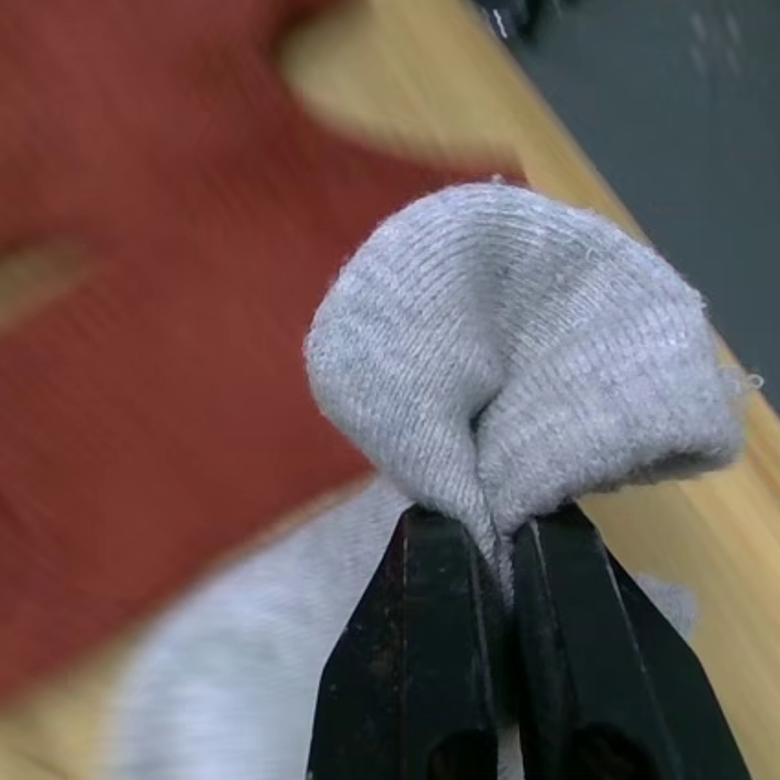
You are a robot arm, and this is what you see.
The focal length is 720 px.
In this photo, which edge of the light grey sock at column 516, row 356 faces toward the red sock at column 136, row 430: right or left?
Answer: Left
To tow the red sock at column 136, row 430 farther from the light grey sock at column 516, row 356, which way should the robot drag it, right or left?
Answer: Left
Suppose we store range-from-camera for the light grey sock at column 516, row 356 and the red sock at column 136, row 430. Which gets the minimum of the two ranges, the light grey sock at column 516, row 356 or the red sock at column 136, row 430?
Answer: The light grey sock
